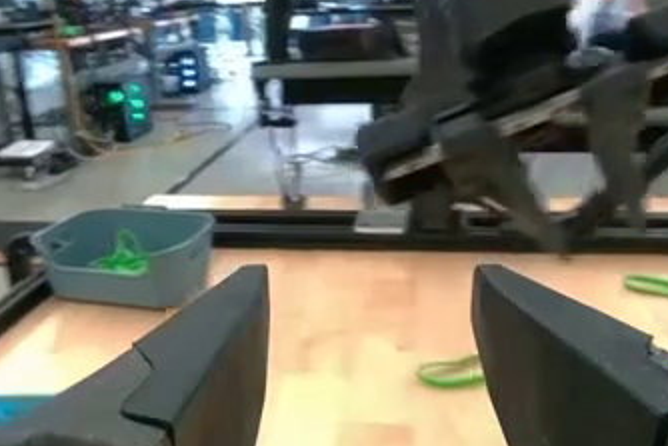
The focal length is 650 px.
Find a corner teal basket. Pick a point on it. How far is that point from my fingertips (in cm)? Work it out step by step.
Where the fingertips would meet: pixel (375, 305), depth ≈ 11.0 cm
Corner teal basket: pixel (139, 283), depth ≈ 56.4 cm
Ahead = object depth − fingertip depth = 56.4 − 11.0 = 45.4 cm
Right of the fingertips ≈ -16.4 cm
Down from the fingertips ≈ 6.0 cm
Straight-line distance = √(ahead² + right² + down²) = √(45.4² + (-16.4)² + 6.0²) = 48.6 cm
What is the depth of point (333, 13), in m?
1.100
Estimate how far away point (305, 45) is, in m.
1.104
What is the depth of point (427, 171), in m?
0.353
